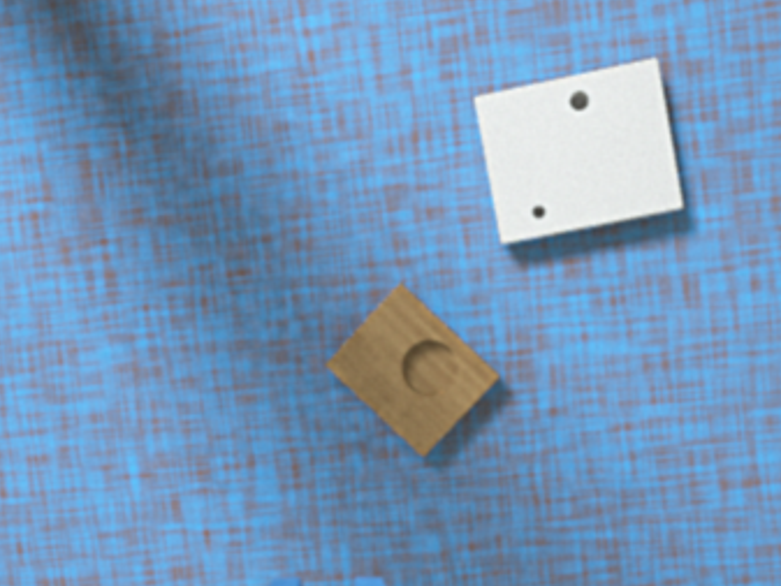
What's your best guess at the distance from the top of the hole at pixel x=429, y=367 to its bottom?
0.006 meters.
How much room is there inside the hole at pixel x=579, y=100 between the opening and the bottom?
0.012 meters.
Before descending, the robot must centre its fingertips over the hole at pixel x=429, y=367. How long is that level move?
0.014 meters.
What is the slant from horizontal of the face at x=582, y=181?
0 degrees.
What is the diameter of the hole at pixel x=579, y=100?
0.009 meters.
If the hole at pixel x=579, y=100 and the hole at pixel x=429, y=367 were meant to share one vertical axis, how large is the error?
0.133 meters.
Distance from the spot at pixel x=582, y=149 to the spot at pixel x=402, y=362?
0.122 meters.
